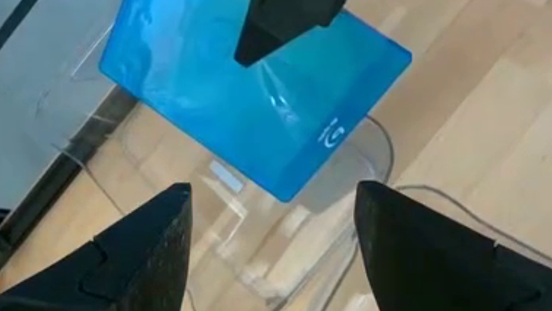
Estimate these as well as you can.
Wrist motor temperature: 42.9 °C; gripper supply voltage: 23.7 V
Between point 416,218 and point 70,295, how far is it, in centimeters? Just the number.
5.8

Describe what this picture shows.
A flat, shiny blue item with a small white logo is seen between black gripper parts, above a clear plastic object and thin cables on a light wooden surface.

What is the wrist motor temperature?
The wrist motor temperature is 42.9 °C.

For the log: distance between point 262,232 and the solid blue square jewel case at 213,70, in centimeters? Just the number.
16.0

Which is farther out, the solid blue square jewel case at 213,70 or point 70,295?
solid blue square jewel case at 213,70

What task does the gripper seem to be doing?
It seems to be handling a flat blue item above a clear plastic object.

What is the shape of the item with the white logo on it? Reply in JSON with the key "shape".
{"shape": "rectangular"}

